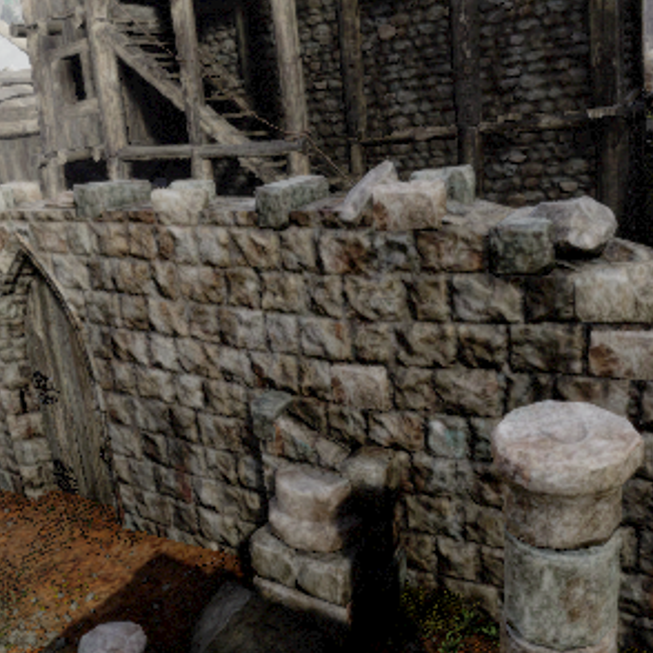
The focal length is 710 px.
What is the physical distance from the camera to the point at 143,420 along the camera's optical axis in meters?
8.30

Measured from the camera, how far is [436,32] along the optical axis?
13.6 metres

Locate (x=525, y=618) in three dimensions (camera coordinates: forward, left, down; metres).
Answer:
(3.24, -0.89, 1.32)

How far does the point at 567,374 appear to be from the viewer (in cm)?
554

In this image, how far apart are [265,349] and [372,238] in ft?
5.67

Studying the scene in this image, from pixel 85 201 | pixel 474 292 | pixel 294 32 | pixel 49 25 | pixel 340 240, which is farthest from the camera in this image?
pixel 49 25

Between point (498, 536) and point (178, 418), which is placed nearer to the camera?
point (498, 536)

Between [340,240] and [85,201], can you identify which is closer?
[340,240]

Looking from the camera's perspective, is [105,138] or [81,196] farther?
[105,138]

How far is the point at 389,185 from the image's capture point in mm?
5865

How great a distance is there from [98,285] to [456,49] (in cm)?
867

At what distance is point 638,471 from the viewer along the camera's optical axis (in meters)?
5.52

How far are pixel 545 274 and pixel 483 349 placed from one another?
827mm

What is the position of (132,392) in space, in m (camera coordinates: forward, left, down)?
(8.26, 2.30, 0.77)

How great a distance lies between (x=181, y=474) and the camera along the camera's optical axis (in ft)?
27.0

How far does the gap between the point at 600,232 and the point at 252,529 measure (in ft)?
16.0

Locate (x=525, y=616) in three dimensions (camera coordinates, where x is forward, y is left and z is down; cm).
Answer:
(324, -89, 131)

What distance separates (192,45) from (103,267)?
757 cm

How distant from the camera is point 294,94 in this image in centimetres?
1296

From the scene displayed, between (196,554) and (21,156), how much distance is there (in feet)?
51.8

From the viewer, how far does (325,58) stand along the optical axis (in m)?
14.9

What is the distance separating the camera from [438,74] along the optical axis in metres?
13.8

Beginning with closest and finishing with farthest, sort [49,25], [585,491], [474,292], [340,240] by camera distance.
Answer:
[585,491] → [474,292] → [340,240] → [49,25]
